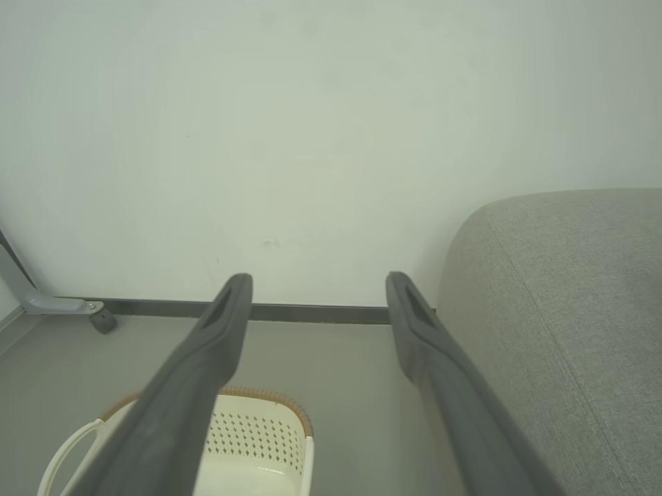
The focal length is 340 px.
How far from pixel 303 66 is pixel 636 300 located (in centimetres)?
48.0

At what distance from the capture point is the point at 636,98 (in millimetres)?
444

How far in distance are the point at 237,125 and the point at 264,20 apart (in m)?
0.152

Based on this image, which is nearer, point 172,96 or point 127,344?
point 172,96

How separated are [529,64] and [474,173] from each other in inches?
6.15

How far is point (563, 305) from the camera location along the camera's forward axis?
277mm

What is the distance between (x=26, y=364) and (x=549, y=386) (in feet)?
3.240

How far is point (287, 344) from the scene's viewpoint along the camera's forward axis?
0.711 metres

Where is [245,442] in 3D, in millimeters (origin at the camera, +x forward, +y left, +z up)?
(484, 129, -293)

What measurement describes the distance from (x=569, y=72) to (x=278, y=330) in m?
0.669

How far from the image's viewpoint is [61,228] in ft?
2.410

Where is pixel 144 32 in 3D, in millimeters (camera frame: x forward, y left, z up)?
(514, 276, 319)

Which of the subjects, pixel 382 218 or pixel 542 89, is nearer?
pixel 542 89

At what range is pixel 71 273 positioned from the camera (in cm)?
80.2

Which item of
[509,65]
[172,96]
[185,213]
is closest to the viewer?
[509,65]

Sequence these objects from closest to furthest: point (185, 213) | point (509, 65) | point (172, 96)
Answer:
point (509, 65)
point (172, 96)
point (185, 213)

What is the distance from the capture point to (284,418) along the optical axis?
43.9cm

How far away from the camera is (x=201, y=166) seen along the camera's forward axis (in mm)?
609

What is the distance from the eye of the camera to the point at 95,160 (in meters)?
0.637

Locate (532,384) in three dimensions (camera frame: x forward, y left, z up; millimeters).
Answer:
(253, -159, -107)

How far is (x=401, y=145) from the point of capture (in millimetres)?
534

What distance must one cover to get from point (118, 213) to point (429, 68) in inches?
24.84

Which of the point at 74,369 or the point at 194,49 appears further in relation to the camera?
the point at 74,369
